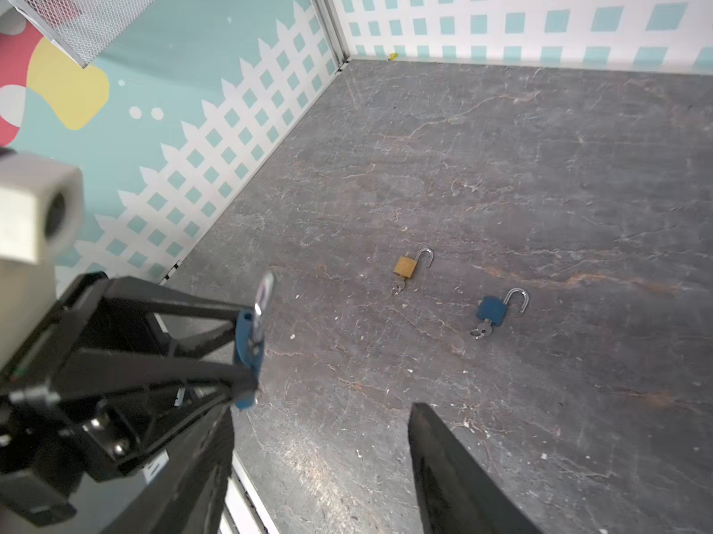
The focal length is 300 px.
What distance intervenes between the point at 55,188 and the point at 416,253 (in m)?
0.385

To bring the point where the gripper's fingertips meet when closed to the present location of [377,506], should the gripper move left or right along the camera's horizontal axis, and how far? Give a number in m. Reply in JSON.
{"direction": "right", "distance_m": 0.032}

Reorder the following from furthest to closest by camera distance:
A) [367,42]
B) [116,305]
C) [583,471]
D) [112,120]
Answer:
1. [367,42]
2. [112,120]
3. [583,471]
4. [116,305]

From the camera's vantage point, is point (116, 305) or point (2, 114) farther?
point (2, 114)

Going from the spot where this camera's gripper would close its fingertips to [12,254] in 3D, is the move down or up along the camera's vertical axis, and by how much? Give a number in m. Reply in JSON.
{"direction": "up", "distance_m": 0.051}

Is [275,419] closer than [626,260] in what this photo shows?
No

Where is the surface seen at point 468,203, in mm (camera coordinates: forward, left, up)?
(437, -153, 85)

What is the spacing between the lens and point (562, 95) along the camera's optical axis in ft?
1.523

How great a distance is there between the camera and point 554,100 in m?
0.465

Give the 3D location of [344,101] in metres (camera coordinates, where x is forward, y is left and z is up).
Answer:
(0.656, 0.030, 0.348)

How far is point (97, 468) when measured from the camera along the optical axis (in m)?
0.128

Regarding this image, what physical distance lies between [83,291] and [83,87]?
1.659 ft

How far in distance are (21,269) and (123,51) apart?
1.846 feet

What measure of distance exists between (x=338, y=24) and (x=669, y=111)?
0.647 meters

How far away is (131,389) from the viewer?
11.8 centimetres

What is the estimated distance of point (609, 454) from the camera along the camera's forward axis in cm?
28.7

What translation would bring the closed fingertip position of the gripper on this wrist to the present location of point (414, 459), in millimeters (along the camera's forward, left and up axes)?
(1, -29, -8)

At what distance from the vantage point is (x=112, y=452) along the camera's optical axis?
12.9cm

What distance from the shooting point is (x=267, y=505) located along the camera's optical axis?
348 millimetres

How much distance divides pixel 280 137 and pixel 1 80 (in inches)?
19.71

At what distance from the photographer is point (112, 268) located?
579mm

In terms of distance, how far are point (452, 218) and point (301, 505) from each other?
15.01 inches

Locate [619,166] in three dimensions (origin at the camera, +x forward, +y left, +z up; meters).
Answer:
(0.392, -0.309, 0.113)

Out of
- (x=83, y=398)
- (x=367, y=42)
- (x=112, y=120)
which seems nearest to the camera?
(x=83, y=398)

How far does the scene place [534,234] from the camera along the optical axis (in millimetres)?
389

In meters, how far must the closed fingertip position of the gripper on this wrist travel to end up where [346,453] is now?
0.293
